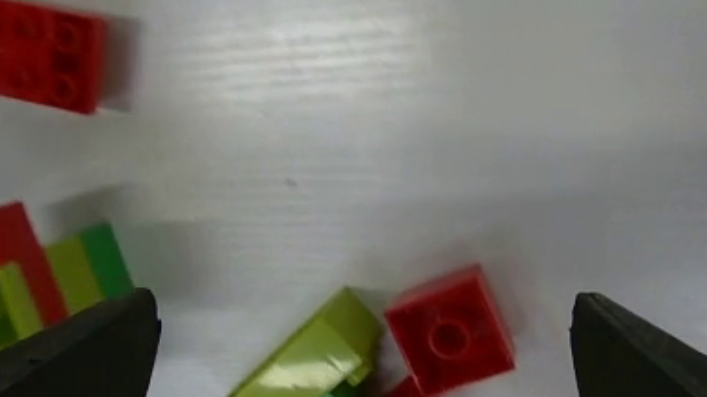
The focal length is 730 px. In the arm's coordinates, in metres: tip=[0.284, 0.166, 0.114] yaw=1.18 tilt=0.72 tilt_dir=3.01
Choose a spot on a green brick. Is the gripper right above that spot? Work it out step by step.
Green brick: at (102, 249)
Going straight down, the gripper lands at: (437, 223)
Error right in the image ≈ -0.116 m
Error up in the image ≈ -0.012 m
Image right, in the arm's axes = (cos(yaw), sin(yaw)) = (cos(1.18), sin(1.18)) = (0.381, 0.925)
Image up, in the arm's axes = (-sin(yaw), cos(yaw)) = (-0.925, 0.381)
Move = error right × image right + error up × image up = -0.116 × (0.381, 0.925) + (-0.012) × (-0.925, 0.381) = (-0.033, -0.112) m
Goal = tip + move = (0.284, 0.166) + (-0.033, -0.112) = (0.251, 0.054) m
Length of the move = √((-0.033)² + (-0.112)²) = 0.117 m
Lined up (within 0.02 m)? 0.117 ≥ 0.02, so no
